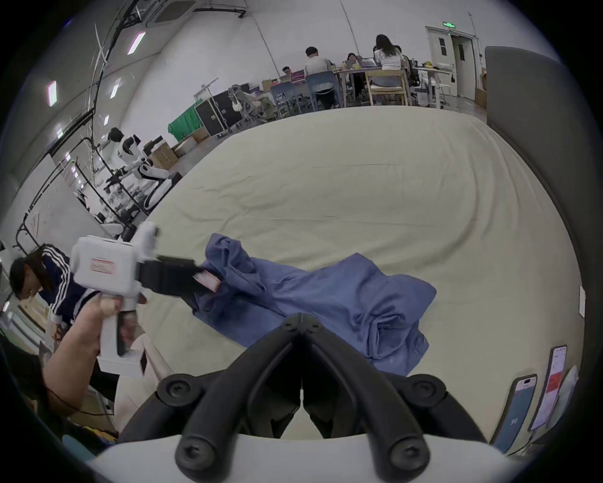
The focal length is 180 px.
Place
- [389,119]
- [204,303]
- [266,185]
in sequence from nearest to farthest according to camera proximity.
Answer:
[204,303] → [266,185] → [389,119]

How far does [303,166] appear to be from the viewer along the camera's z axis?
0.539 metres

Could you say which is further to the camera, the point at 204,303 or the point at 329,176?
the point at 329,176

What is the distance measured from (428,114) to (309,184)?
0.846 metres

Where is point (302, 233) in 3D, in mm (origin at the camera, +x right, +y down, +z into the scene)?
(2, -16, 366)

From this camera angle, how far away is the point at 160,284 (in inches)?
7.06

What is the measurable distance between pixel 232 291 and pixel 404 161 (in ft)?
1.741

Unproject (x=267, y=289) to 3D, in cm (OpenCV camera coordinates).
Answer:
(-5.4, 7.6, 27.6)

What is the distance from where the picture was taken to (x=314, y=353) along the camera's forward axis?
0.079 metres

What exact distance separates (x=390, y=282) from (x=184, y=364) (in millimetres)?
408

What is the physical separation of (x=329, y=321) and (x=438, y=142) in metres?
0.660

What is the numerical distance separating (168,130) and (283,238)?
9.860m

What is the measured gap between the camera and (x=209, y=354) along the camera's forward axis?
26.1 cm

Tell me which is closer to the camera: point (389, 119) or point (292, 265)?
point (292, 265)

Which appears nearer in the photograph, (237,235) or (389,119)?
(237,235)

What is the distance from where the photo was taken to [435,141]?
44.1cm

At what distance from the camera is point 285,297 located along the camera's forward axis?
25.5 centimetres

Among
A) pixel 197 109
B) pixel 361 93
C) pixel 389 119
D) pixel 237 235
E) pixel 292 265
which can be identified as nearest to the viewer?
pixel 292 265

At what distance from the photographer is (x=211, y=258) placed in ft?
0.847

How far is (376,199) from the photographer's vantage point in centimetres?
36.2

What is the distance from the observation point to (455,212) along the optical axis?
0.276 metres

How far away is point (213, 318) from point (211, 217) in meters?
0.357

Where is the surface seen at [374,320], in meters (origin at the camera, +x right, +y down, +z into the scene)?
(0.090, 0.097, 0.195)
